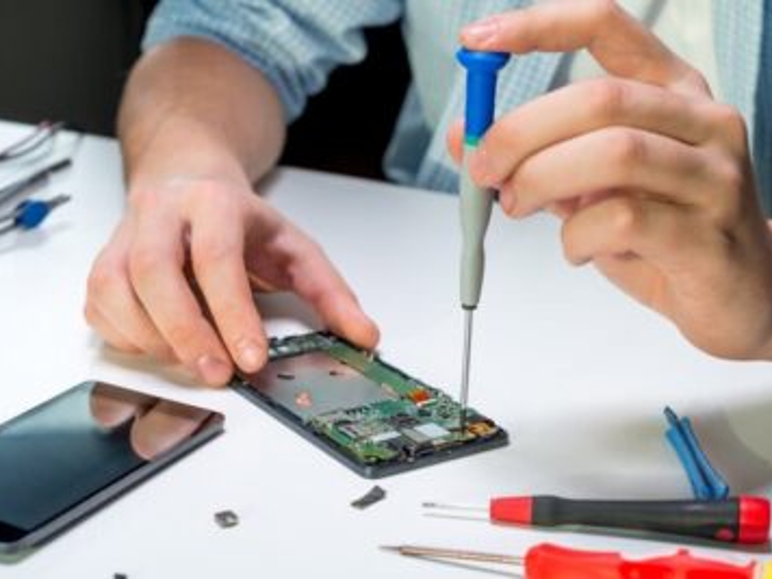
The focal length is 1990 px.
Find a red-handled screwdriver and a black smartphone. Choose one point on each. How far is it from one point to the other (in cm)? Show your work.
Red-handled screwdriver: at (636, 517), depth ≈ 77.3 cm
Black smartphone: at (44, 469), depth ≈ 79.3 cm
Gap in the image plane ≈ 23.4 cm
Depth gap = 79.3 − 77.3 = 2.0 cm
Straight-line distance = √(gap in the image plane² + depth gap²) = √(23.4² + 2.0²) = 23.5 cm
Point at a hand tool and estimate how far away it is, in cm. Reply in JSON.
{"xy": [473, 191], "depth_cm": 81.1}
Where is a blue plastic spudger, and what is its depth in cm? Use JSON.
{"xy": [695, 458], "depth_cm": 82.7}
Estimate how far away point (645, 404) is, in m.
0.892
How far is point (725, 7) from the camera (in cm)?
114.8
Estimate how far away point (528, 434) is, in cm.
85.9
